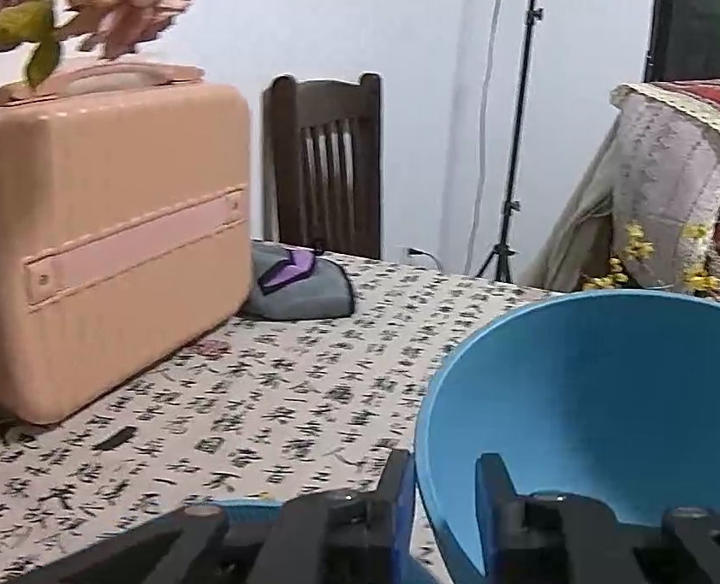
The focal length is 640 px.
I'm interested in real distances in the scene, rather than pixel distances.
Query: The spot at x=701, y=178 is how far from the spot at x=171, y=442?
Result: 1017 mm
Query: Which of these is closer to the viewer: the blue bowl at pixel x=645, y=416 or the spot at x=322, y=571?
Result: the spot at x=322, y=571
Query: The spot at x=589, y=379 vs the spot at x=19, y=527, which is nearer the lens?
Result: the spot at x=589, y=379
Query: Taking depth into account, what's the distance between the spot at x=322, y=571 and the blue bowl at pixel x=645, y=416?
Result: 189 mm
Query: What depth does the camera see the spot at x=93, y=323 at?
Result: 476 mm
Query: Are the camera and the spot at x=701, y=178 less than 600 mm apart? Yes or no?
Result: no
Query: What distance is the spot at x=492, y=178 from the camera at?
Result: 1956 mm
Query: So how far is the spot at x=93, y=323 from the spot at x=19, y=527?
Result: 172 mm
